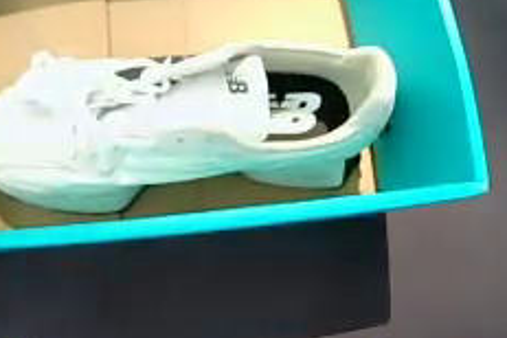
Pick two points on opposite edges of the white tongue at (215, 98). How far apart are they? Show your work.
Actual span ≈ 6.4 cm
Endpoints: (159, 98), (268, 98)
Span in pixels = 268 - 159 = 109 px
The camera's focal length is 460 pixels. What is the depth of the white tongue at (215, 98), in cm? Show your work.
Depth = focal length × actual span / span in pixels = 460 × 6.4 / 109 = 27.0 cm
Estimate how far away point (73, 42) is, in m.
0.361
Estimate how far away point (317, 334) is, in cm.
35.1
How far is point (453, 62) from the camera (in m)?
0.237
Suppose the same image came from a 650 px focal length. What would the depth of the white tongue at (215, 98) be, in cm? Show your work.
Depth = focal length × actual span / span in pixels = 650 × 6.4 / 109 = 38.2 cm
